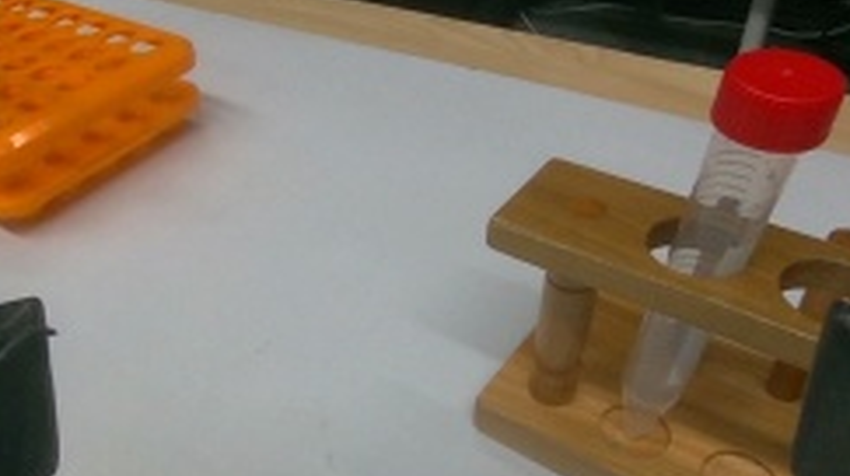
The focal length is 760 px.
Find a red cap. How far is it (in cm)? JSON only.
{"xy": [781, 89], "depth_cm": 13.7}
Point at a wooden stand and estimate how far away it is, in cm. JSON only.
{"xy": [697, 474], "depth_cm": 20.9}
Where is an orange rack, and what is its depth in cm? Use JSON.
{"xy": [96, 92], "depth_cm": 34.3}
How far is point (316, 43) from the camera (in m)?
0.469
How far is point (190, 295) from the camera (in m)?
0.306
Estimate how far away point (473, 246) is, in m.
0.313
